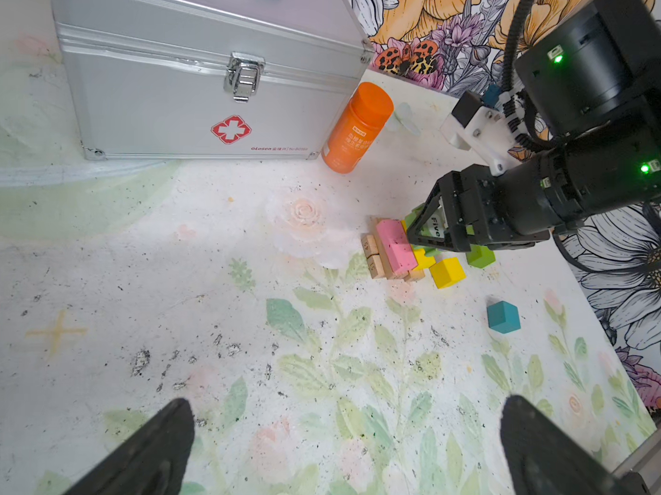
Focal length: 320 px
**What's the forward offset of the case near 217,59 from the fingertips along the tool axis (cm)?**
23.9 centimetres

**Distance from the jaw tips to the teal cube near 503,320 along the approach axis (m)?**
0.279 metres

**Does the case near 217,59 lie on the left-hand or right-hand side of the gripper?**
Left

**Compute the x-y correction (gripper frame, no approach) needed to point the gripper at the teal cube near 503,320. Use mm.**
217 millimetres to the right, then 206 millimetres down

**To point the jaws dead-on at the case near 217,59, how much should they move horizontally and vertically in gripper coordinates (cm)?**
10.7 centimetres to the left, then 9.2 centimetres up

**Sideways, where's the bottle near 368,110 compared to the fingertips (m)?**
0.027 metres to the right

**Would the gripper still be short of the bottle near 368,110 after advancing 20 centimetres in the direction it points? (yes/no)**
Yes

